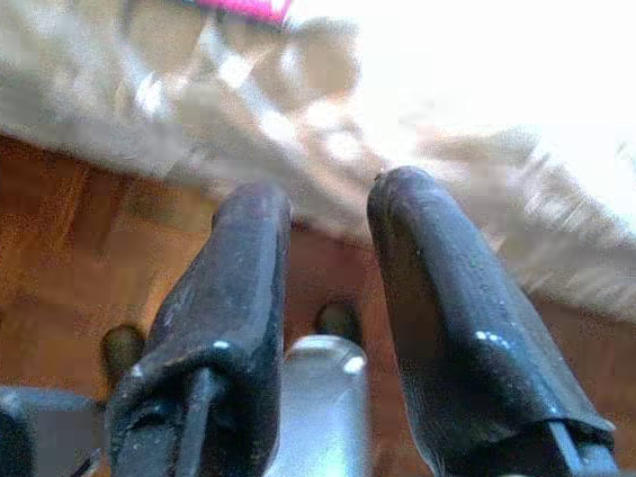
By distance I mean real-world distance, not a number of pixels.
The direct distance between pixel (x=171, y=241) and pixel (x=253, y=88) works out to forty-seven centimetres.
Looking through the camera, pixel (x=549, y=20) is about twenty-four centimetres away.
Pixel (x=588, y=27) is at a depth of twenty-four centimetres.
The distance from pixel (x=566, y=65) to pixel (x=283, y=2) is fifteen centimetres.
Between pixel (x=171, y=241) and pixel (x=253, y=88), the more distant from the lens is pixel (x=171, y=241).
Between pixel (x=283, y=2) and pixel (x=18, y=35), the lens is nearest to pixel (x=283, y=2).
